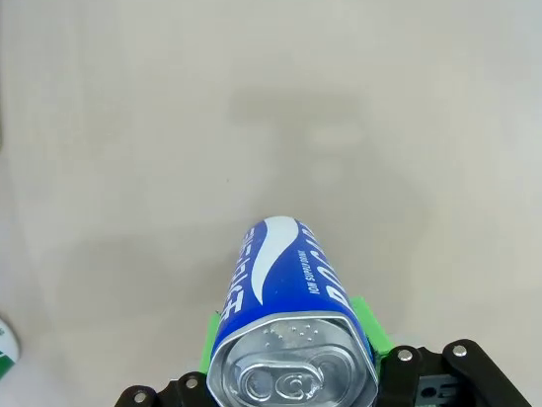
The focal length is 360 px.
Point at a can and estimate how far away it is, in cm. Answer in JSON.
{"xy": [292, 376], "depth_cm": 10.5}
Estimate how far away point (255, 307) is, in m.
0.112
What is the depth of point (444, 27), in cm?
19.9
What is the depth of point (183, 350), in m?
0.245
